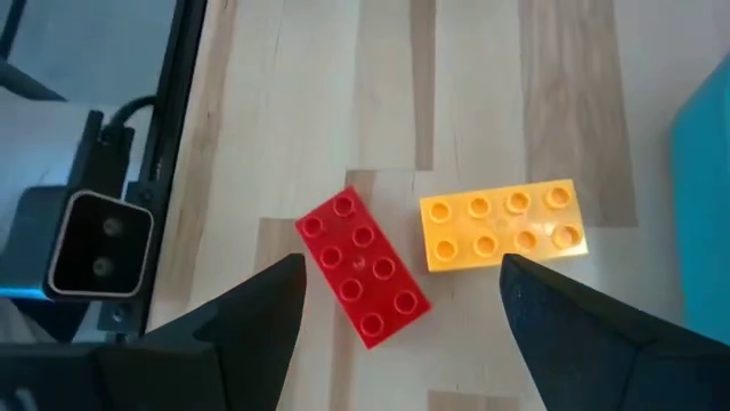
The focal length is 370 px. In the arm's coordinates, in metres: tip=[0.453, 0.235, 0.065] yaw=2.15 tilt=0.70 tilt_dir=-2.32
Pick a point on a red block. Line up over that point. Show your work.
Red block: at (365, 266)
Going straight down, the gripper lands at: (416, 284)
Offset right in the image ≈ -0.020 m
Offset up in the image ≈ 0.007 m
Image right, in the arm's axes = (cos(yaw), sin(yaw)) = (cos(2.15), sin(2.15)) = (-0.547, 0.837)
Image up, in the arm's axes = (-sin(yaw), cos(yaw)) = (-0.837, -0.547)
Move = offset right * image right + offset up * image up = -0.020 * (-0.547, 0.837) + 0.007 * (-0.837, -0.547) = (0.005, -0.021) m
Target = tip + move = (0.453, 0.235) + (0.005, -0.021) = (0.458, 0.214) m
Length of the move = sqrt(0.005^2 + (-0.021)^2) = 0.022 m
Lined up before the move (within 0.02 m)? 0.022 >= 0.02, so no
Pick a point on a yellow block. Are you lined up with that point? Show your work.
Yellow block: at (504, 223)
Going straight down, the gripper lands at: (416, 284)
Offset right in the image ≈ 0.036 m
Offset up in the image ≈ 0.023 m
Image right, in the arm's axes = (cos(yaw), sin(yaw)) = (cos(2.15), sin(2.15)) = (-0.547, 0.837)
Image up, in the arm's axes = (-sin(yaw), cos(yaw)) = (-0.837, -0.547)
Move = offset right * image right + offset up * image up = 0.036 * (-0.547, 0.837) + 0.023 * (-0.837, -0.547) = (-0.039, 0.018) m
Target = tip + move = (0.453, 0.235) + (-0.039, 0.018) = (0.414, 0.253) m
Length of the move = sqrt((-0.039)^2 + 0.018^2) = 0.043 m
Lined up (within 0.02 m)? 0.043 >= 0.02, so no
